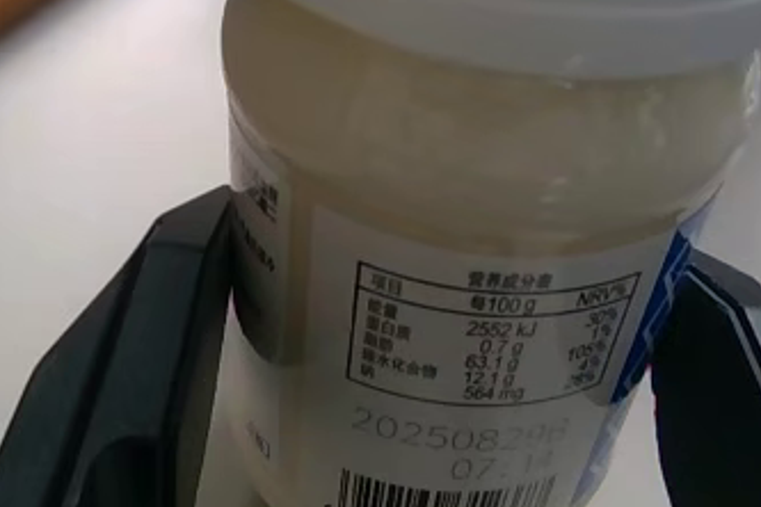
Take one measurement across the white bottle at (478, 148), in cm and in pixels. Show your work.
Real size ≈ 4.5 cm
Endpoints: (235, 141), (733, 156)
Size in pixels = √((733 − 235)² + (156 − 141)²) = 498 px
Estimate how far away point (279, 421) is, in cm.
10.3
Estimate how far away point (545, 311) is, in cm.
8.1
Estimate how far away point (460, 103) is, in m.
0.072
